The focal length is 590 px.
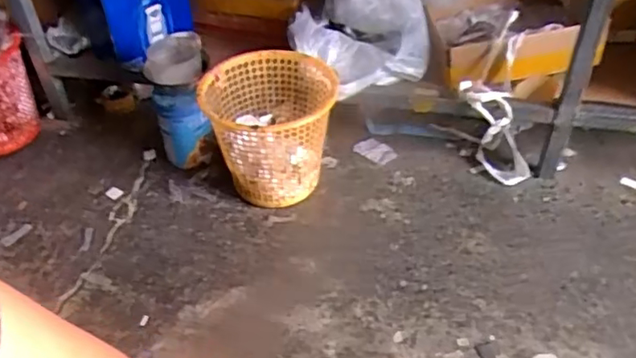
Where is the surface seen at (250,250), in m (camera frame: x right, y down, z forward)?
(-0.139, 0.148, 1.205)

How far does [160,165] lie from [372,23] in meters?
0.596

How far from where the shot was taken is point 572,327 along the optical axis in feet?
3.488

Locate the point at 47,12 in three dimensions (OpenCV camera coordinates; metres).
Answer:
(-0.659, -0.406, 1.418)

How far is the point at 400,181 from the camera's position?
133.6 cm

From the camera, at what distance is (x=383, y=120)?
146.0 centimetres

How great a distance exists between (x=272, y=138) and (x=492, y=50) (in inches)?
20.62

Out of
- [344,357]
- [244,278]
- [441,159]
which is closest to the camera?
[344,357]

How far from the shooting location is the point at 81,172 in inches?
55.59

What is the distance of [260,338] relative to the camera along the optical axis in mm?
1054

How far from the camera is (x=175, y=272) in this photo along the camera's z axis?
46.02 inches

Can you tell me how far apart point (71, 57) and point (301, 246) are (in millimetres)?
751

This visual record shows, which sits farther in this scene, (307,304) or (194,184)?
(194,184)

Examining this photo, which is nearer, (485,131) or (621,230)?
(621,230)

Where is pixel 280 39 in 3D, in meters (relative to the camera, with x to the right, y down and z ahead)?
(-0.094, -0.343, 1.457)

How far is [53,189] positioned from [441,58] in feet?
3.125

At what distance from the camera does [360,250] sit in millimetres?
1195

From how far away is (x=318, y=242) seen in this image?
1220 mm

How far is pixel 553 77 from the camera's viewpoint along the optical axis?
1307mm

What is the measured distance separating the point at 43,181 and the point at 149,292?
481mm

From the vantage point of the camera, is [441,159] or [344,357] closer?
[344,357]

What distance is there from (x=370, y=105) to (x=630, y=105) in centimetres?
54.5

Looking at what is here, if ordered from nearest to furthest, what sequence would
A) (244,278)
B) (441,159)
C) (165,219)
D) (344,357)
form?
1. (344,357)
2. (244,278)
3. (165,219)
4. (441,159)
